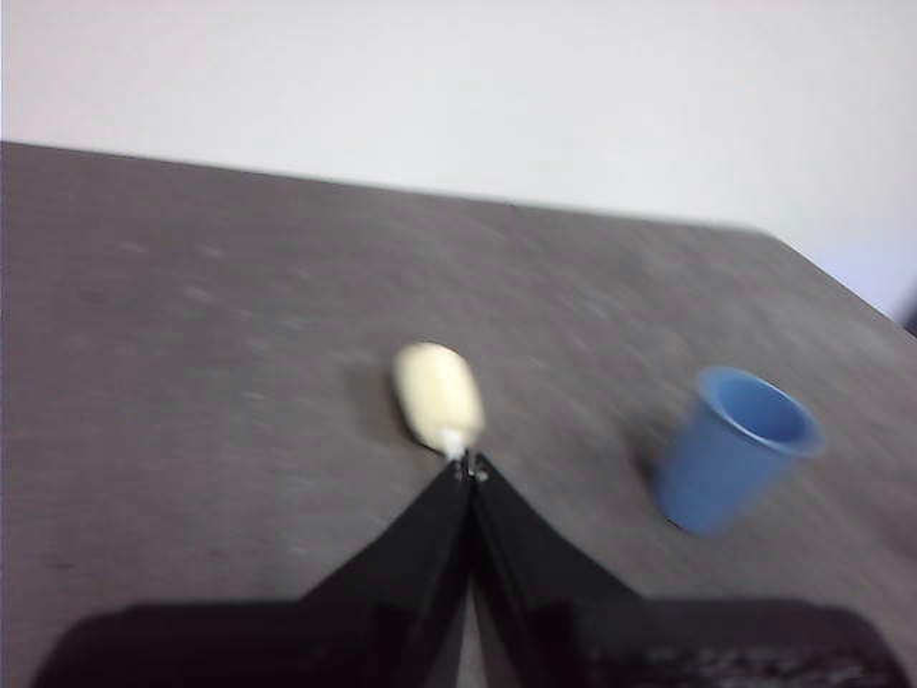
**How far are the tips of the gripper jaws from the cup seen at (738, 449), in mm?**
342 millimetres

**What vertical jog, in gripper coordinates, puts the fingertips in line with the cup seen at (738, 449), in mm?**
down: 140 millimetres

